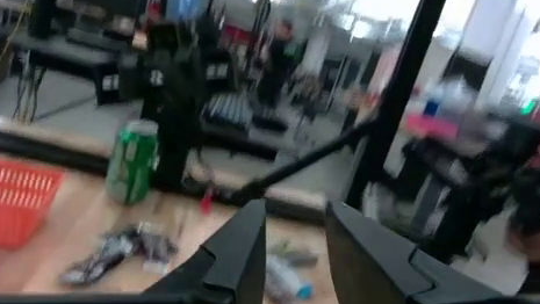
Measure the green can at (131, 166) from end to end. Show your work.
Real span ≈ 13.1 cm
Edge pixels: (122, 203), (144, 120)
Span in the image = √((144 - 122)² + (203 - 120)²) = 86 px
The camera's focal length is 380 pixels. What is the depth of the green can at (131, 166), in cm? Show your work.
Distance = focal length · real span / span in the image = 380 · 13.1 / 86 = 57.9 cm
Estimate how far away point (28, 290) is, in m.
0.361
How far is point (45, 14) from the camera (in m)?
0.967
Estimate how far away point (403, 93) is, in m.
0.666
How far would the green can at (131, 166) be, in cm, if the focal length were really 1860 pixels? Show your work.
Distance = focal length · real span / span in the image = 1860 · 13.1 / 86 = 283.3 cm
